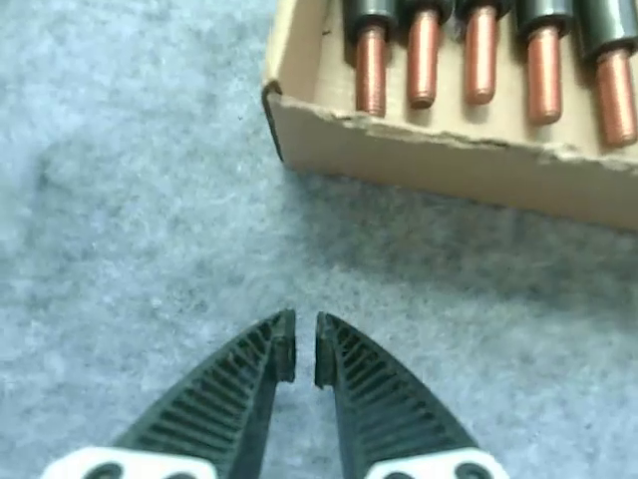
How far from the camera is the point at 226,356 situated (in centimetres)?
10.5

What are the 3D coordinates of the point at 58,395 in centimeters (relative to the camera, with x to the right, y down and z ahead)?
(-8.1, 4.6, 13.4)

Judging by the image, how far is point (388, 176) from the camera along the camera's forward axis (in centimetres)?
13.8

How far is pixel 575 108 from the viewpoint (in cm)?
15.5

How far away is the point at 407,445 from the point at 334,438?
5.8 cm

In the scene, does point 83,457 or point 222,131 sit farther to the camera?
point 222,131

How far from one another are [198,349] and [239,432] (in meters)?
0.060

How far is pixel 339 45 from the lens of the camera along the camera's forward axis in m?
0.156

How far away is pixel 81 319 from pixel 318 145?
0.295 feet

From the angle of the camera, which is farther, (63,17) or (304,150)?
(63,17)

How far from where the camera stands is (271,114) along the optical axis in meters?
0.111

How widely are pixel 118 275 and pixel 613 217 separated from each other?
15.4 centimetres

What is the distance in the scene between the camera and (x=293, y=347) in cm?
11.6

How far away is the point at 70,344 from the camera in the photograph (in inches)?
5.39

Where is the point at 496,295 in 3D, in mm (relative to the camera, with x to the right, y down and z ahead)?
(53, 18, 143)

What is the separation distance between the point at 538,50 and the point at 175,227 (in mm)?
130

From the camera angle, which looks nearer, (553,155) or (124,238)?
(553,155)

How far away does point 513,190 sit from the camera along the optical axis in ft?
0.427

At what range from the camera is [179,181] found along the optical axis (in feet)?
0.482

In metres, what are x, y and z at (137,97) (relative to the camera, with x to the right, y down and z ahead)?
(-0.065, -0.048, 0.152)

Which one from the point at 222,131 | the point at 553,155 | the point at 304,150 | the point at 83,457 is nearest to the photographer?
the point at 83,457

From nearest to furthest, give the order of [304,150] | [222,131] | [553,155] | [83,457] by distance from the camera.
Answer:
[83,457]
[553,155]
[304,150]
[222,131]

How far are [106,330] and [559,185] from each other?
137 mm
